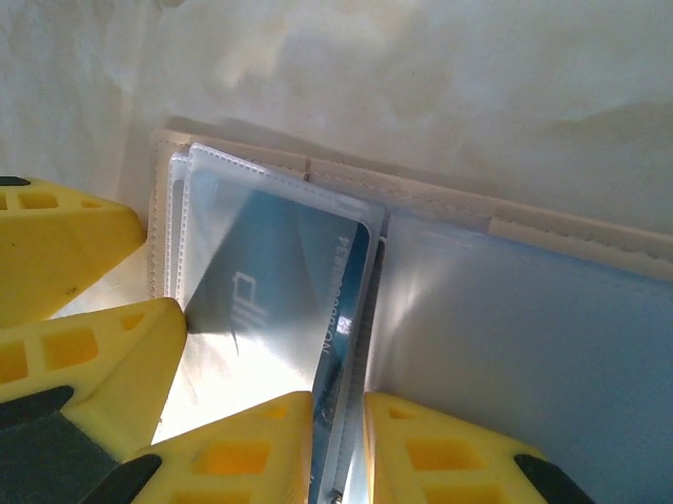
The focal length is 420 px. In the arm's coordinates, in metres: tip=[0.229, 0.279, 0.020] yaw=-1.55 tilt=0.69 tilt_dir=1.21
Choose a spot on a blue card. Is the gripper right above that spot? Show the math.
Blue card: at (279, 282)
Spot straight below the gripper: (342, 410)
Gap right in the image ≈ -0.019 m
Gap up in the image ≈ 0.026 m
Image right, in the arm's axes = (cos(yaw), sin(yaw)) = (cos(-1.55), sin(-1.55)) = (0.021, -1.000)
Image up, in the arm's axes = (-sin(yaw), cos(yaw)) = (1.000, 0.021)
Move = gap right · image right + gap up · image up = -0.019 · (0.021, -1.000) + 0.026 · (1.000, 0.021) = (0.026, 0.020) m
Goal = tip + move = (0.229, 0.279) + (0.026, 0.020) = (0.255, 0.299) m
Distance to move = √(0.026² + 0.020²) = 0.033 m
Lined up (within 0.02 m)? 0.033 ≥ 0.02, so no
